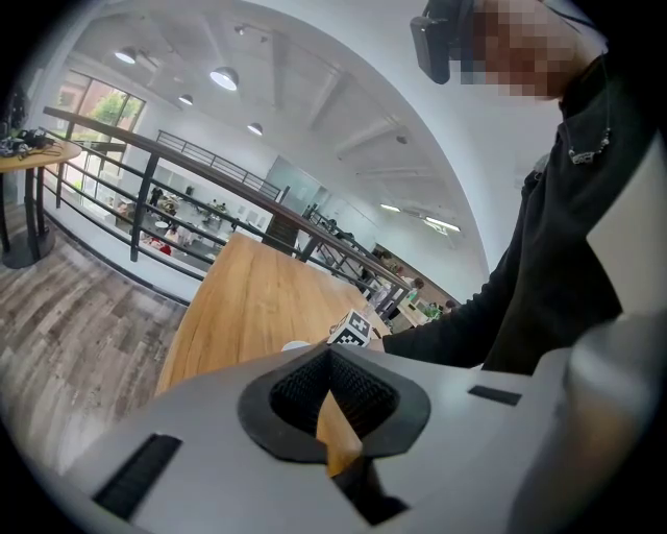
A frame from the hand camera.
### Estimate how far from the lens the surface at (325,307) is. Tell me briefly.
Estimated at 0.61 m.

### At what distance from the camera does the surface at (424,165) appear? Tell me briefly.
Close to 2.59 m.

### In this picture, how far from the camera is the surface at (459,208)? Tell me briefly.
Estimated at 1.26 m.

### Can you tell how far the surface at (278,332) is from the camera? Answer in a sentence.
I'd say 0.36 m.

### need distance the surface at (459,208) to the surface at (424,165)
Tell me briefly.
Roughly 2.06 m in a straight line.

### What's the z-distance of the surface at (345,158) from the camera? Tell me briefly.
Roughly 4.46 m.

### For this image, determine the depth of the surface at (386,341). Answer in a sentence.
I'd say 0.33 m.

### Quick check: how far is the surface at (386,341) from the surface at (469,217)? Tell me briefly.
1.69 m

